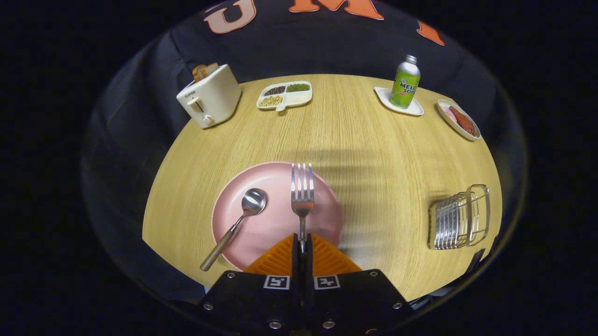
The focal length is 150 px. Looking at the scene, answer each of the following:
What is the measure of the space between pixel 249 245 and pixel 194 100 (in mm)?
391

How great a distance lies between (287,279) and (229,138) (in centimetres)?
36.6

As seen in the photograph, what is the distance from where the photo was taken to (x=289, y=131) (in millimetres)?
321

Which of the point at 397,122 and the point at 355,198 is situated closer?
the point at 355,198

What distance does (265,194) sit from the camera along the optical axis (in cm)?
24.7

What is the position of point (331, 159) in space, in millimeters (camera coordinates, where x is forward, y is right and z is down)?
(272, 53, -31)

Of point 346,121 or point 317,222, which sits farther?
point 346,121

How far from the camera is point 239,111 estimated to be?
0.39 m

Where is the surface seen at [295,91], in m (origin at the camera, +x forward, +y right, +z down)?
(0.382, -0.021, -0.276)

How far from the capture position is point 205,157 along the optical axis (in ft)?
1.06

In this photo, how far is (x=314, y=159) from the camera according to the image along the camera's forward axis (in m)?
0.28

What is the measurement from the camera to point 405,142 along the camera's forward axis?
26.6 cm

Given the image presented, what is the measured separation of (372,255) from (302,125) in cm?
31.6

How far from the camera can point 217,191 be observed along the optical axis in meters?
0.27

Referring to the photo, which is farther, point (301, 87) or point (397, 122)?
point (301, 87)

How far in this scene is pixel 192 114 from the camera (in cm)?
31.0

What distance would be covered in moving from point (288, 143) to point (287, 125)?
0.210ft
